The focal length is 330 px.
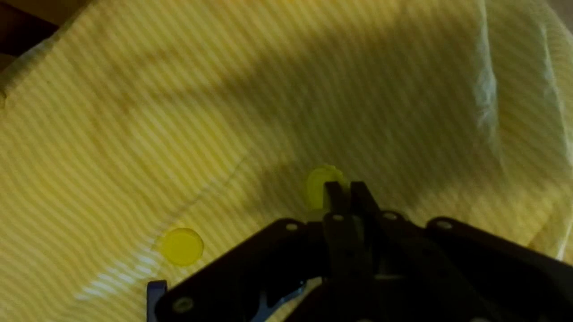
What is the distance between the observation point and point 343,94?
9.57 inches

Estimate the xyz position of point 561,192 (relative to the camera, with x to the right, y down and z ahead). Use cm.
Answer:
(19.1, 2.0, 23.1)

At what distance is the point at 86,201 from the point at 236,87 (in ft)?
0.475

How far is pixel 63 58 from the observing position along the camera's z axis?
238 mm

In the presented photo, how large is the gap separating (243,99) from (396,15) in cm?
12.3

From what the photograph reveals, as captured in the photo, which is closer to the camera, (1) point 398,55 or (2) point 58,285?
(1) point 398,55

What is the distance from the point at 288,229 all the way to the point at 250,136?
0.140 metres

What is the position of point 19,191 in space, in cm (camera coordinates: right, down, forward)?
(-20.1, 2.1, 24.6)

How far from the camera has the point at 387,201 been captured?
0.266 m

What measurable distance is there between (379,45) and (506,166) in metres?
0.124

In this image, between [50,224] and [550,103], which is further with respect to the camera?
[50,224]

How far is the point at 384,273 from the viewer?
124 mm

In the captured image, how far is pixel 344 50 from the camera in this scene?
0.236 meters

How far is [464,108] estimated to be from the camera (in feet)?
0.747

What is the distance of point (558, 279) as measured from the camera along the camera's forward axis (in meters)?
0.092

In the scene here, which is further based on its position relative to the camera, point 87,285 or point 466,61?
point 87,285

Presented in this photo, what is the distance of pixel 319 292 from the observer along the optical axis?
0.301 ft

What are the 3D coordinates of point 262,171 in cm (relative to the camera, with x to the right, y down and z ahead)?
(-2.0, 0.7, 25.6)

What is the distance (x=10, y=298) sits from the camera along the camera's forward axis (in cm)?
25.8

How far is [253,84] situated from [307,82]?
0.040 metres

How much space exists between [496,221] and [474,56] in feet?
0.395
